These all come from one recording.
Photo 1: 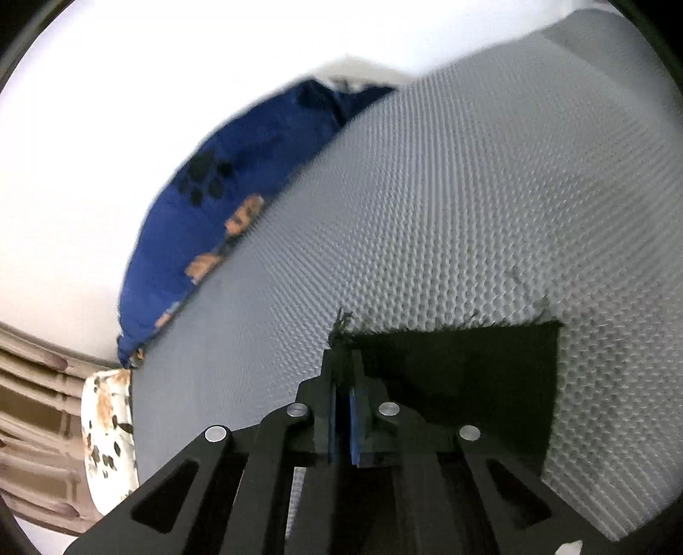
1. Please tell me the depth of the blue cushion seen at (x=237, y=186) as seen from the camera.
Approximately 0.231 m.
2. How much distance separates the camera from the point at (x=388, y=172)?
Depth: 0.177 m.
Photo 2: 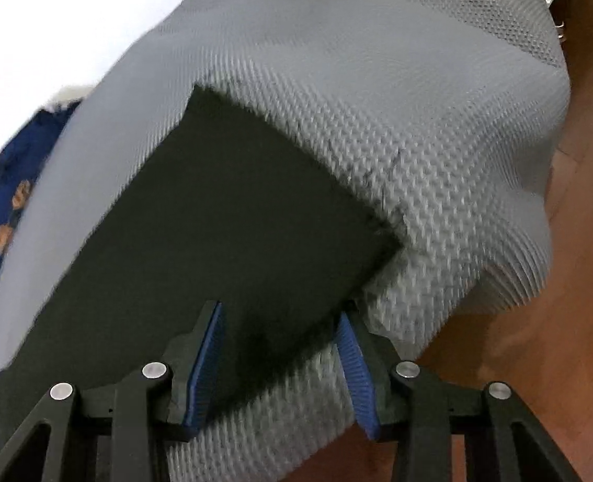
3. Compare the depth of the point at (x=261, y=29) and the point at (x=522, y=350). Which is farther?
The point at (x=522, y=350) is the more distant one.
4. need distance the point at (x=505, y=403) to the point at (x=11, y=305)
Straight line: 0.608 m.
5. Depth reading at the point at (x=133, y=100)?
Approximately 0.340 m.
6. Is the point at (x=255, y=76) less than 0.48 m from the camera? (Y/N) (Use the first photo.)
Y
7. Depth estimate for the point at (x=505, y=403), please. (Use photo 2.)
0.064 m, roughly.
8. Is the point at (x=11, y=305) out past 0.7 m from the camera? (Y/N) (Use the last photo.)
N
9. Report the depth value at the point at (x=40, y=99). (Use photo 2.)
0.411 m from the camera.
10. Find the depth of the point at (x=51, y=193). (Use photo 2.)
Maybe 0.380 m.
